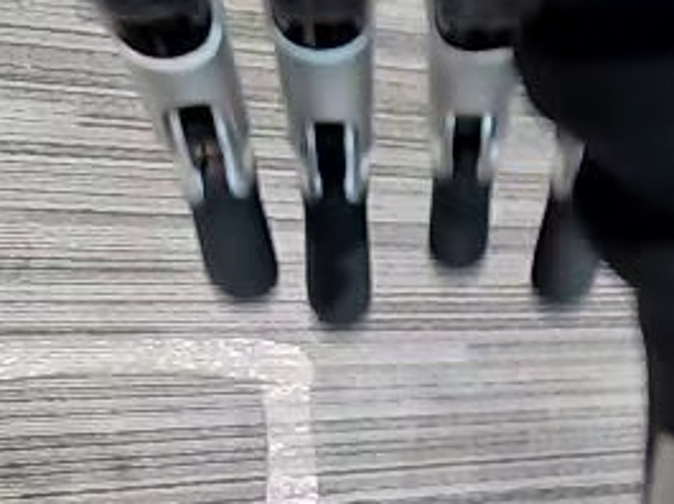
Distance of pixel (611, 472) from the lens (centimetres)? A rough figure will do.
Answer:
61cm
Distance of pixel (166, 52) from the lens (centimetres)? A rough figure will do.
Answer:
12cm
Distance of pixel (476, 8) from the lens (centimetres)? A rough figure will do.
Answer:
12cm
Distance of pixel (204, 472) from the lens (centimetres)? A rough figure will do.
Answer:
55cm
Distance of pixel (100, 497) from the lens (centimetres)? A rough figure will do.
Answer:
53cm
